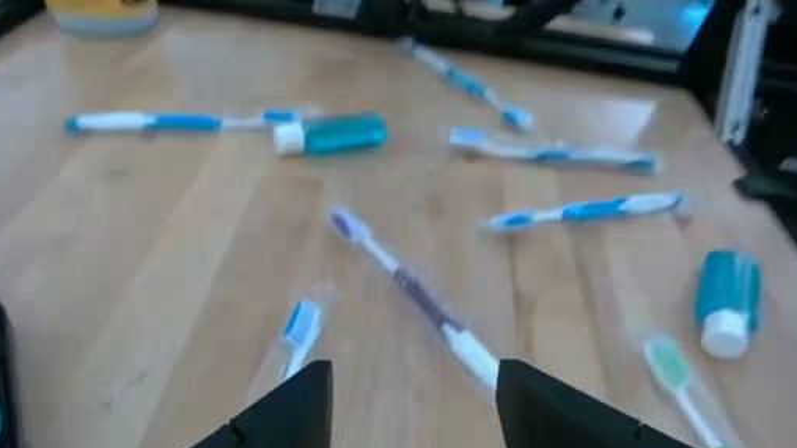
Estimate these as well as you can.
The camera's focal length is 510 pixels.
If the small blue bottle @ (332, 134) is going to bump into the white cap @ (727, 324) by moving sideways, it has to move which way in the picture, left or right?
Right

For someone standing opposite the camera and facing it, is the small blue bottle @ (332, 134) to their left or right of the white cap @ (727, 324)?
Right

